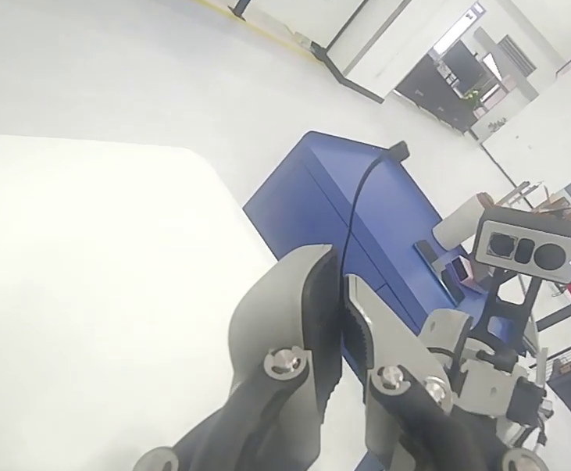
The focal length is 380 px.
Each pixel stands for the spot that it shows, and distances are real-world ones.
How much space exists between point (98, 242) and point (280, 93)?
9.476 feet

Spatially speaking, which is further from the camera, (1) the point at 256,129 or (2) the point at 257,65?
(2) the point at 257,65

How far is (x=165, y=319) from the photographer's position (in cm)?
46.9

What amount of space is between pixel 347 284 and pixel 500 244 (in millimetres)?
160

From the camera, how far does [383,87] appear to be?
465.0 cm

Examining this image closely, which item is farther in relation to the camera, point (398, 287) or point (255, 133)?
point (255, 133)

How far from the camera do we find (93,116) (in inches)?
65.88

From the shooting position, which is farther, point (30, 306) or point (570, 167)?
point (570, 167)

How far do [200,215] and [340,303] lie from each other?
531mm

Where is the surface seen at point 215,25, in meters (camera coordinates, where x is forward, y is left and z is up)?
(3.147, 0.529, 1.606)

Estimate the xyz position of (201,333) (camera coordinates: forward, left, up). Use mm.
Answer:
(483, 107, -125)

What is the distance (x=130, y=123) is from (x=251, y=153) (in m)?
0.68

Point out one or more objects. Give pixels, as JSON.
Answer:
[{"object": "black strap", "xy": [357, 191]}]

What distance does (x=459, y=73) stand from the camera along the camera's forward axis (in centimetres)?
562.4

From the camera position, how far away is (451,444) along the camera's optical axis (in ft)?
0.22

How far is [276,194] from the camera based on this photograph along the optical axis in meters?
0.75

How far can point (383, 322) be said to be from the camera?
10.6 cm

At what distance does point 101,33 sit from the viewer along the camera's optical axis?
2097 millimetres
